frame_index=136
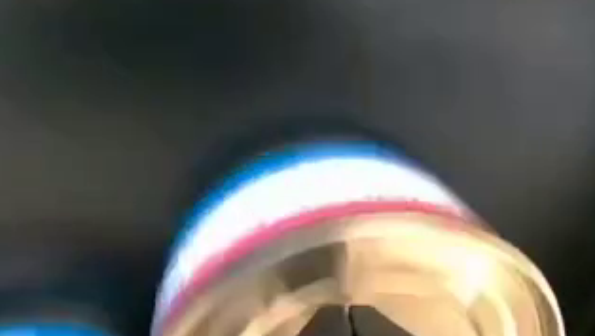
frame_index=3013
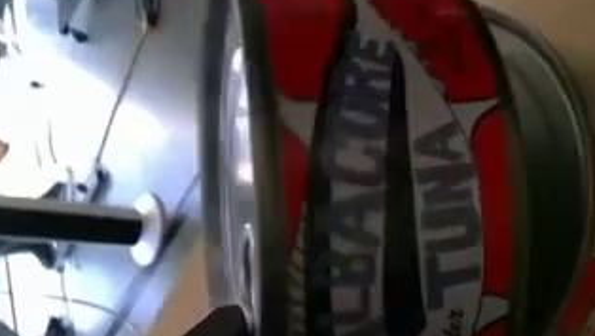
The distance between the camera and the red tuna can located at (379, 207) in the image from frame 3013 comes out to 0.07m.
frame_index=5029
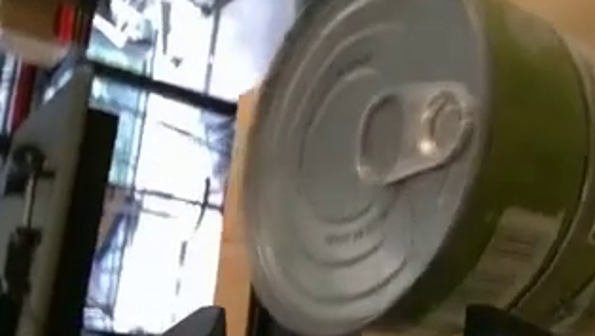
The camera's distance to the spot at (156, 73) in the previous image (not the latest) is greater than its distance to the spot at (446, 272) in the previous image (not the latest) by 2.72m.
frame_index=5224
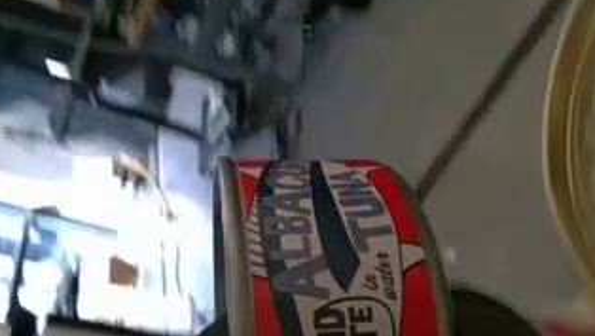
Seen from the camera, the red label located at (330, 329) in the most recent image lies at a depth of 0.08m.
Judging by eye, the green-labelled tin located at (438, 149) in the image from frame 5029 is 0.12m from the camera.
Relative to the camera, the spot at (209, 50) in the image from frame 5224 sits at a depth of 3.18m.
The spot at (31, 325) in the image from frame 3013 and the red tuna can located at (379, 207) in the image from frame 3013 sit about 3.62m from each other.
